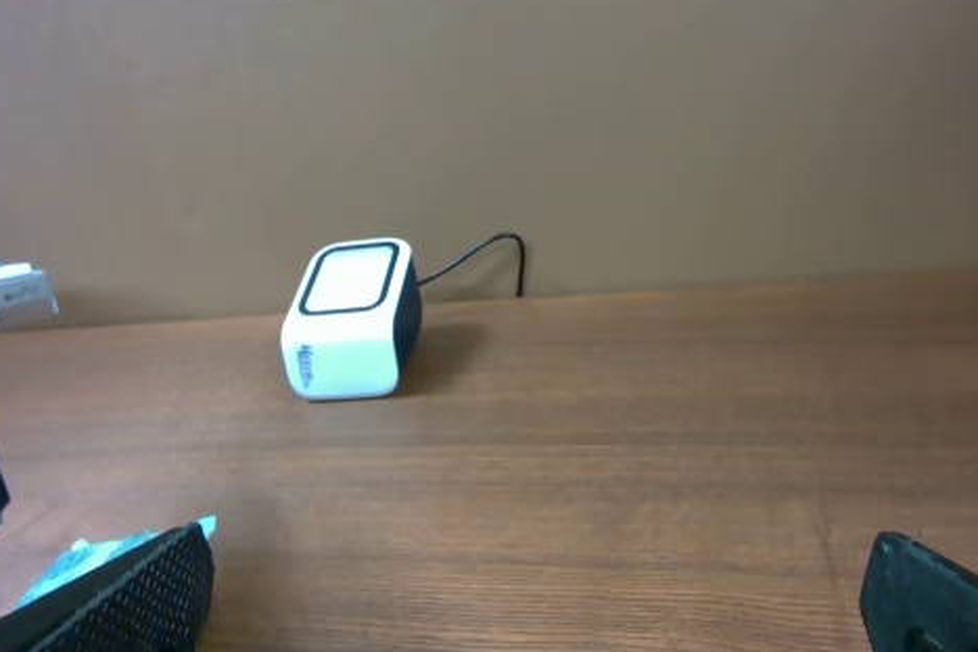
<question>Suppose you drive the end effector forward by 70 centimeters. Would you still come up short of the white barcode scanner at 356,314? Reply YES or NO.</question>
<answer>NO</answer>
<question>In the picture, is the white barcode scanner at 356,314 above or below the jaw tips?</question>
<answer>The white barcode scanner at 356,314 appears above the jaw tips in the picture.</answer>
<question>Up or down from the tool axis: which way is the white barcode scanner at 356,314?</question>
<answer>In gripper coordinates, pointing straight at the white barcode scanner at 356,314 requires the gripper to move down.</answer>
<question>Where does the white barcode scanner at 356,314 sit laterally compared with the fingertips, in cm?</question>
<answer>For the white barcode scanner at 356,314: 13.7 centimeters left.</answer>
